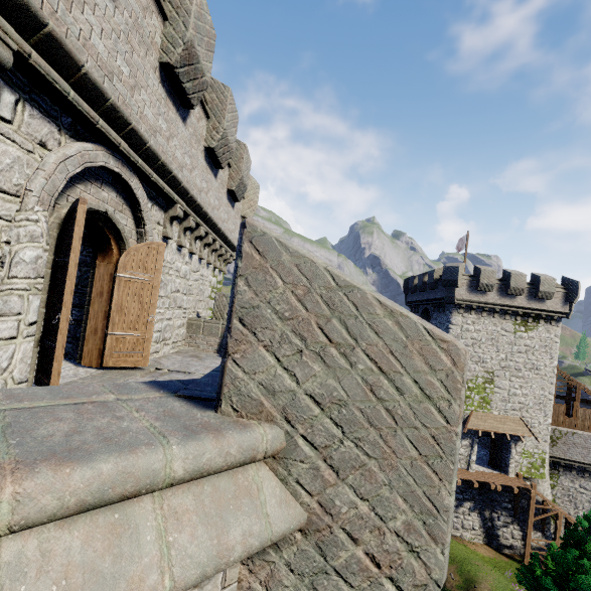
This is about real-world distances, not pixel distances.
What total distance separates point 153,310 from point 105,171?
8.91 ft

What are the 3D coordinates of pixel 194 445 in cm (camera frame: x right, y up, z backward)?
(-39, -59, -125)

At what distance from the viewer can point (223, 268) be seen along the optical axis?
553 inches

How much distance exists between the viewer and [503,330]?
27.7 metres

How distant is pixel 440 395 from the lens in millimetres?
1573

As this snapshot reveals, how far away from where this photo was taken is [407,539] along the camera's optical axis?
152 cm

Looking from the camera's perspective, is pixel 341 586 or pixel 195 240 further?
pixel 195 240

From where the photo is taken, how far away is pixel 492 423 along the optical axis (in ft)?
87.8

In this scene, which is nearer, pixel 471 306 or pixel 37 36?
pixel 37 36

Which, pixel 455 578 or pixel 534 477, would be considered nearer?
pixel 455 578

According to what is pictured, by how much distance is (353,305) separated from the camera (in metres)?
1.60

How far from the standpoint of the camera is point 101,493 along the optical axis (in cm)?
99

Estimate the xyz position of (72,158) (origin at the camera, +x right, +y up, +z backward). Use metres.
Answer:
(-3.11, 1.90, -4.58)

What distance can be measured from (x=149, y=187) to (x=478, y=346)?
28745 millimetres

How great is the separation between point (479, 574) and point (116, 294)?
2995 cm

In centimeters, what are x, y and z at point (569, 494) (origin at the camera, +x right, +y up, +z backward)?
(2495, -1821, -2861)

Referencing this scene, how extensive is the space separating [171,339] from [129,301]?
3.22 meters

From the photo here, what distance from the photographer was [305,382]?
1575 millimetres

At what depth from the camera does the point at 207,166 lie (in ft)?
31.8

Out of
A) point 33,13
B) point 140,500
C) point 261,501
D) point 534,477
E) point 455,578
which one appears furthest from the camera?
point 534,477

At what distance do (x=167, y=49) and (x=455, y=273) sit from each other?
26459 mm

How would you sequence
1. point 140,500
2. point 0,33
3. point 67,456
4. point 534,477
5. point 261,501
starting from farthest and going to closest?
point 534,477 → point 0,33 → point 261,501 → point 140,500 → point 67,456

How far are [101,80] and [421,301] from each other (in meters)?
32.9
